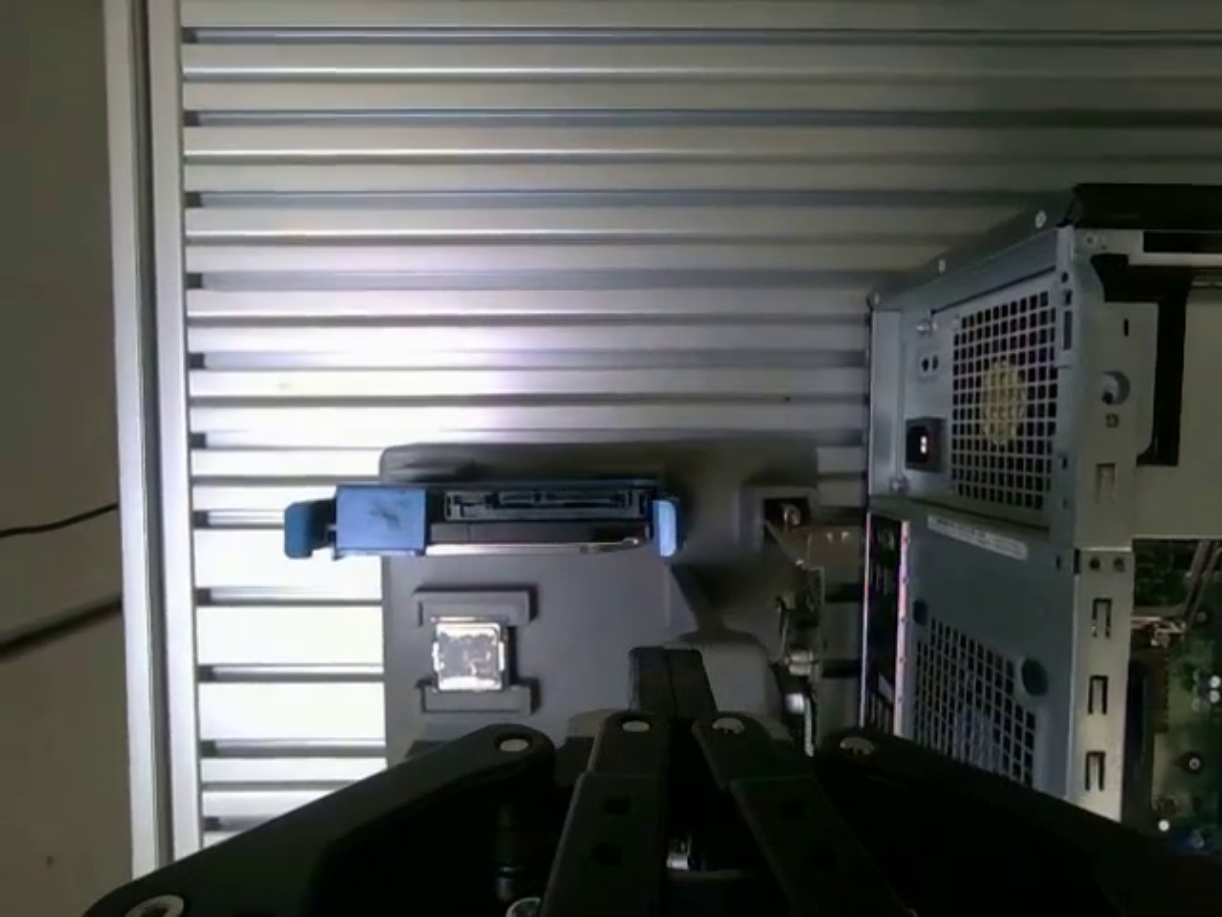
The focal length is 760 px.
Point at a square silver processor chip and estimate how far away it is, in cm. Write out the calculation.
Position in the image: (468, 648)
Endpoints: (432, 655), (505, 655)
Span in pixels = 505 - 432 = 73 px
Real span ≈ 3.5 cm
Depth = focal length × real span / span in pixels = 760 × 3.5 / 73 = 36.4 cm
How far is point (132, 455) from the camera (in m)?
0.38
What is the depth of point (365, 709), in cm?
38.4
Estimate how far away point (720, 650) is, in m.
0.24
